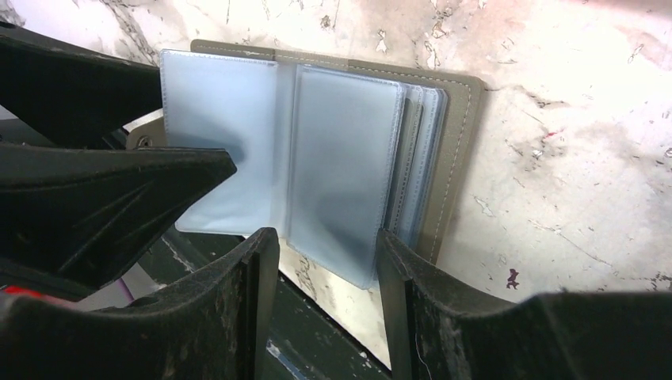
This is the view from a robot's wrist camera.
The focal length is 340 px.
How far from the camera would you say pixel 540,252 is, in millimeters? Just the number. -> 133
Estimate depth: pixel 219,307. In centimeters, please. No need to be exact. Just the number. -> 8
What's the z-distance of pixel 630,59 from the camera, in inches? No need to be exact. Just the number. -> 4
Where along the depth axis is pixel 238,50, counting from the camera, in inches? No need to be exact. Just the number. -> 7
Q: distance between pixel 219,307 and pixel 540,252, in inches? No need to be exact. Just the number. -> 5
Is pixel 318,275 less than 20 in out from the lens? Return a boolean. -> True
